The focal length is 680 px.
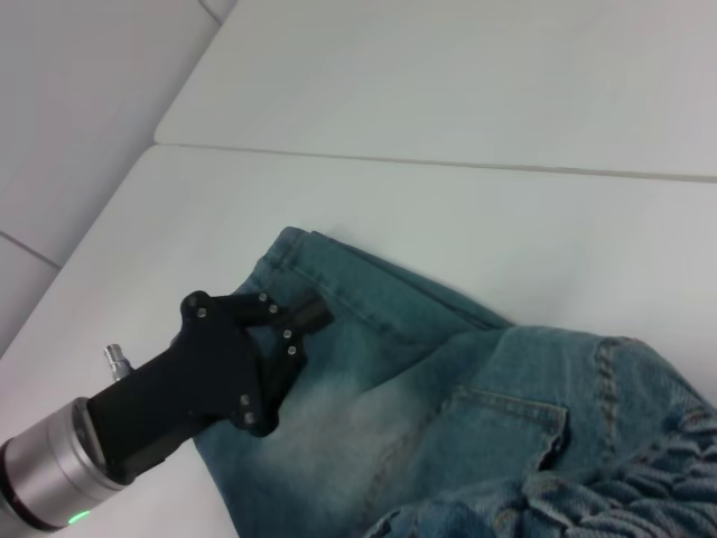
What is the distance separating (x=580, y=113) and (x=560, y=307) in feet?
0.508

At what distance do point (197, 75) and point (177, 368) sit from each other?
61.7 cm

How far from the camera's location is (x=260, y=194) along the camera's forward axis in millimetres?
664

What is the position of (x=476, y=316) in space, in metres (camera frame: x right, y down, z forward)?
(0.072, 0.030, 0.438)

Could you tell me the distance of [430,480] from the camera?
38.5 centimetres

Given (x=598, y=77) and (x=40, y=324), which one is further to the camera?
(x=40, y=324)

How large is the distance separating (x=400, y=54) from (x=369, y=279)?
0.845 feet

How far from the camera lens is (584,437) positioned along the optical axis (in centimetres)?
33.5

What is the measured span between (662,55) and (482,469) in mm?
308

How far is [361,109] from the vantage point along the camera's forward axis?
0.641 metres

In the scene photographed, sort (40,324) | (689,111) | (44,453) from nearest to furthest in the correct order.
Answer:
1. (44,453)
2. (689,111)
3. (40,324)

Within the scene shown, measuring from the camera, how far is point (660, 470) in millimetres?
300

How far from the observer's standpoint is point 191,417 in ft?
1.157

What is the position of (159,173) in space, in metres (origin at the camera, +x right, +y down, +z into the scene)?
(-0.243, -0.115, 0.805)

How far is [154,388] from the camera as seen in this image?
35.9cm

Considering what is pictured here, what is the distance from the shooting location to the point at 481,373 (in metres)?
0.397

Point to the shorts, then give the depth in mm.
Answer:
[325, 274], 541 mm

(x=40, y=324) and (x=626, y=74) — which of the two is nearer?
(x=626, y=74)
